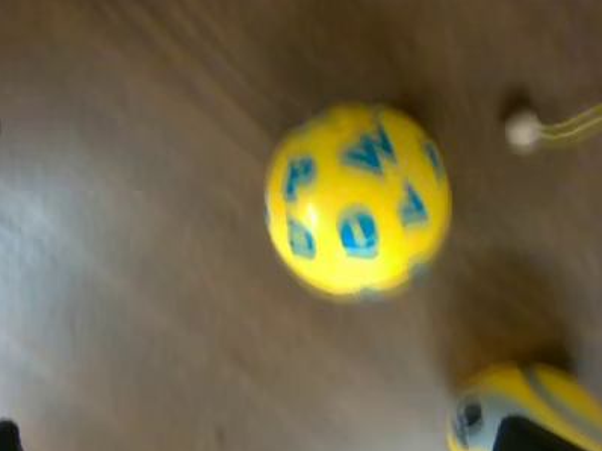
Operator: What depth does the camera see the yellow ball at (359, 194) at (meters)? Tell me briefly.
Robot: The yellow ball at (359, 194) has a depth from the camera of 0.149 meters.
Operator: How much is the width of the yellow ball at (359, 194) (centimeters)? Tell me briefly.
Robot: The yellow ball at (359, 194) has a width of 6.1 centimeters.
